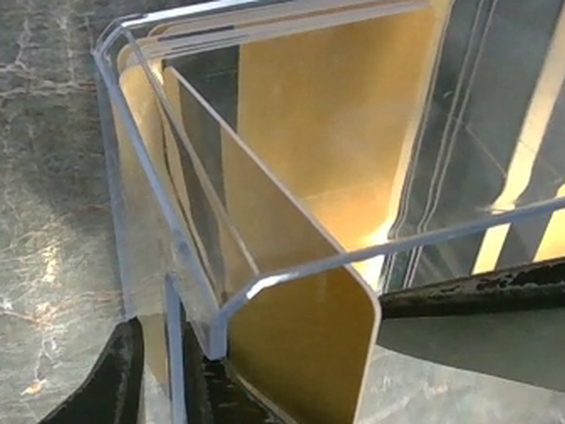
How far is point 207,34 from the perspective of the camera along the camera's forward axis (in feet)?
0.422

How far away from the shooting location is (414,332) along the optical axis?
0.424 ft

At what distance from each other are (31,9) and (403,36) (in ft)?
0.235

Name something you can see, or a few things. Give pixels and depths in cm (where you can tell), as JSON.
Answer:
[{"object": "clear tray", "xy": [259, 9]}, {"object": "credit cards", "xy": [342, 96], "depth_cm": 14.8}]

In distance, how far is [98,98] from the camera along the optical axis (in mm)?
127

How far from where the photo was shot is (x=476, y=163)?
0.584 ft

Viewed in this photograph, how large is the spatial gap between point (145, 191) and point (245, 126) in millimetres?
23

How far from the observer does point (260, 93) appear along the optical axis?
0.458 ft

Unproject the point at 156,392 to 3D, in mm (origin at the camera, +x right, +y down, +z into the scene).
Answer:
(-18, 26, 102)

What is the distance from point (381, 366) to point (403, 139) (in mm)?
98

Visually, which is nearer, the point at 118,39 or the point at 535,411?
the point at 118,39

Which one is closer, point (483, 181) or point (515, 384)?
point (483, 181)

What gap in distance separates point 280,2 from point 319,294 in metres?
0.054

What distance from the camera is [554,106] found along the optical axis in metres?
0.178

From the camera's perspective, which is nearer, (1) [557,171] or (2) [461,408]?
(1) [557,171]

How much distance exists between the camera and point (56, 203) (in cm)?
13.9

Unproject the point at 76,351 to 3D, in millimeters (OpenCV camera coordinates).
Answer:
(-50, 34, 170)

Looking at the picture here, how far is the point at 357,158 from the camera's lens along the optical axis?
0.159 metres
